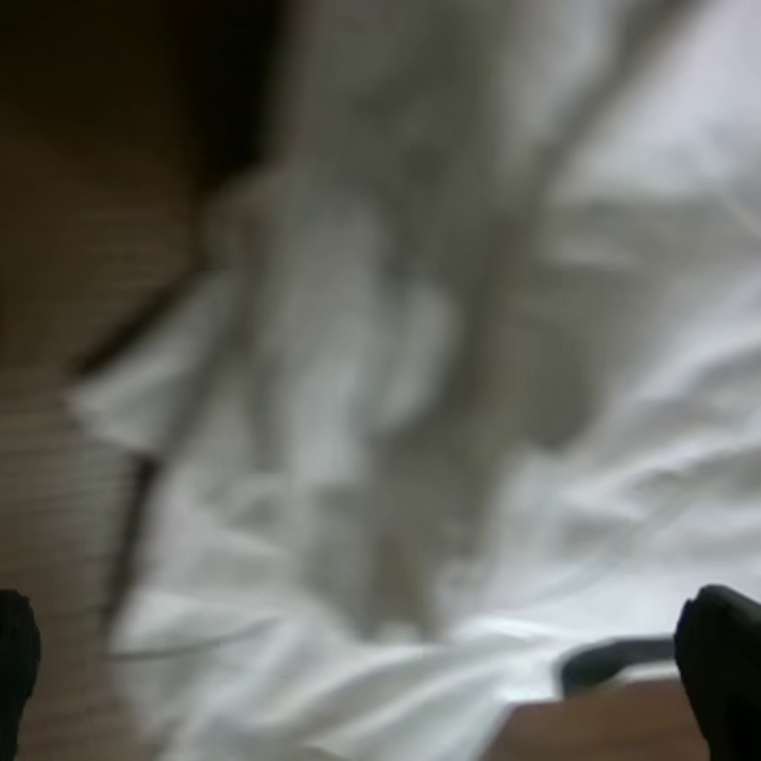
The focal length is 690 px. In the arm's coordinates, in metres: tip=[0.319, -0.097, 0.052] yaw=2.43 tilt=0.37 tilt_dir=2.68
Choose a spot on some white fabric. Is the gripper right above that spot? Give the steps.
White fabric: pixel (508, 398)
Where the gripper would land: (307, 537)
Gap right in the picture ≈ 0.033 m
Gap up in the picture ≈ 0.023 m
Picture right, in the arm's axes = (cos(yaw), sin(yaw)) = (cos(2.43), sin(2.43)) = (-0.757, 0.653)
Picture up, in the arm's axes = (-sin(yaw), cos(yaw)) = (-0.653, -0.757)
Move = gap right × picture right + gap up × picture up = 0.033 × (-0.757, 0.653) + 0.023 × (-0.653, -0.757) = (-0.040, 0.004) m
Goal = tip + move = (0.319, -0.097) + (-0.040, 0.004) = (0.279, -0.093) m
Distance to move = √((-0.040)² + 0.004²) = 0.040 m
Lined up (within 0.02 m)? 0.040 ≥ 0.02, so no
